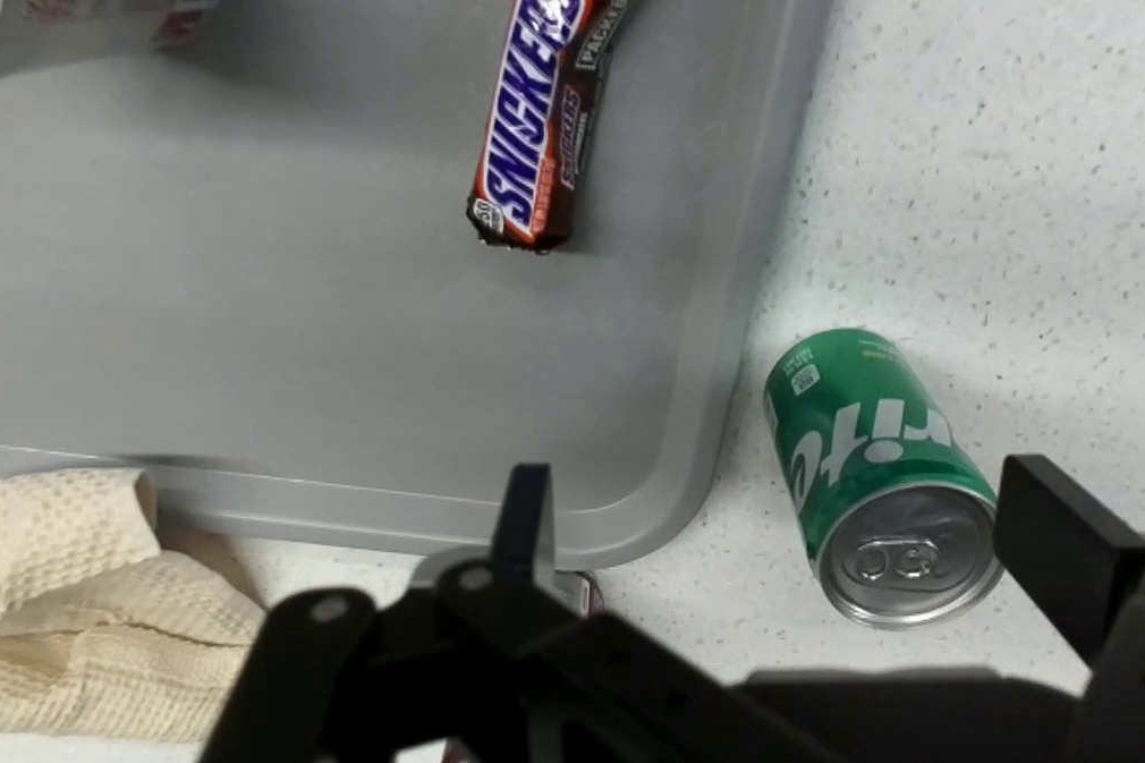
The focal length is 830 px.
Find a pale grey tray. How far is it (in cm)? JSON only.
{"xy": [201, 296], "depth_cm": 30.7}
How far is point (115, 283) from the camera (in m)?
0.30
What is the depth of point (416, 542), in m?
0.34
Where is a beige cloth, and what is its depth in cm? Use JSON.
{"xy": [70, 633], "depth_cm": 37.5}
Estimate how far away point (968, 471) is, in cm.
23.2
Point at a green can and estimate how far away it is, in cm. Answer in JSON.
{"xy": [891, 494], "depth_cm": 22.8}
